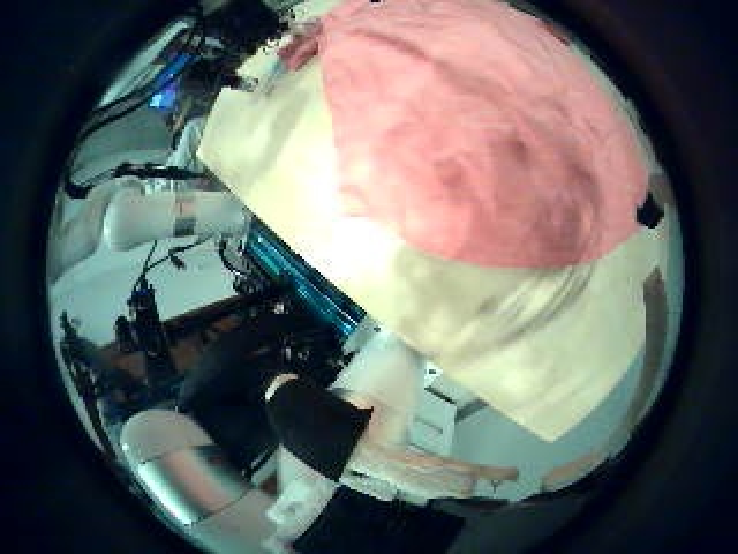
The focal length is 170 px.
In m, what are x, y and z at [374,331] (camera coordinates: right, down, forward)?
(0.016, 0.084, 0.242)

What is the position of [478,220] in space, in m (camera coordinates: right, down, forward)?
(0.101, -0.045, 0.131)

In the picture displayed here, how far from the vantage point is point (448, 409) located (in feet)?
2.86

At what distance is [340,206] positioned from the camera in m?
0.19

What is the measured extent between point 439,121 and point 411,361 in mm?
253

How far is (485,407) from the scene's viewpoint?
70.9cm

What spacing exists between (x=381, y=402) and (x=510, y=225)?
0.624 ft

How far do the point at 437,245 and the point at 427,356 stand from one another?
0.410ft

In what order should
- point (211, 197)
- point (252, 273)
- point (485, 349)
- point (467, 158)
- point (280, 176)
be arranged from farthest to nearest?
point (252, 273), point (211, 197), point (280, 176), point (485, 349), point (467, 158)

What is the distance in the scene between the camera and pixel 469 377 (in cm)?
16.3

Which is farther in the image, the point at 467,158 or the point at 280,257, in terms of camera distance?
the point at 280,257

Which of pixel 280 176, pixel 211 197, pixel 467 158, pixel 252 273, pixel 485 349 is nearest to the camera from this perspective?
pixel 467 158

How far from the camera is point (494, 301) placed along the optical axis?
0.14 m

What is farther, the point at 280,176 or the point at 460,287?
the point at 280,176

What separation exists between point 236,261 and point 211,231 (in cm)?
14.5

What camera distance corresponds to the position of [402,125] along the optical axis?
0.14 m

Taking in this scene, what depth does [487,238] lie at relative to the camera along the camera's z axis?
5.14 inches

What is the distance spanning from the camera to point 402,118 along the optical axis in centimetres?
13.8

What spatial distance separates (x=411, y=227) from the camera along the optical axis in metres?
0.16

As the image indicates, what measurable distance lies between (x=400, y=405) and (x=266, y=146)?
0.40 metres

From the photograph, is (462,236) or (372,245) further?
(372,245)

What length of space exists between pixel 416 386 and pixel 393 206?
0.19 meters

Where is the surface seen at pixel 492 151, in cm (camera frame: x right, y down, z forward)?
(11.5, -10.8, 11.0)
